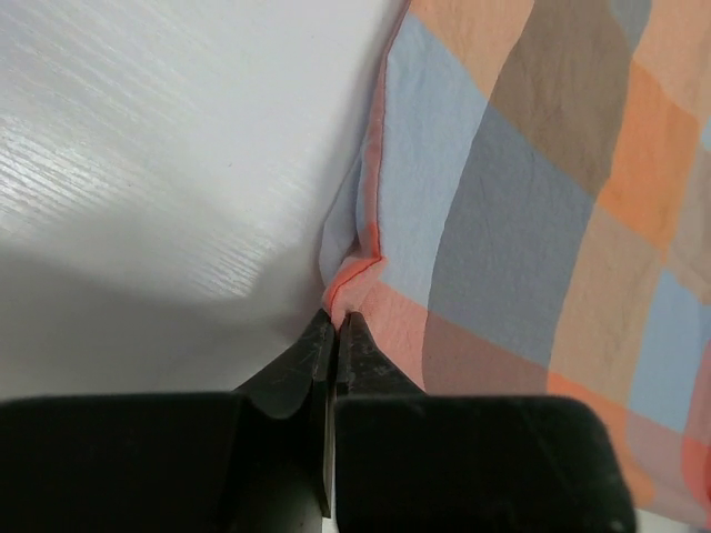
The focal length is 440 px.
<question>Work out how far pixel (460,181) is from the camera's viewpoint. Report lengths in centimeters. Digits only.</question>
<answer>18.9</answer>
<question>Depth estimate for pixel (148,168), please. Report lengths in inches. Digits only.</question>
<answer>4.9</answer>
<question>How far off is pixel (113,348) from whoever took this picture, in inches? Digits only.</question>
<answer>4.8</answer>
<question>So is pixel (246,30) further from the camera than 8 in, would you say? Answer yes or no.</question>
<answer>no</answer>
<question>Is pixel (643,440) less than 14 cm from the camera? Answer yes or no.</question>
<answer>no</answer>
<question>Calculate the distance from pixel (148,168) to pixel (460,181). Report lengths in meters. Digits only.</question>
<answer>0.123</answer>
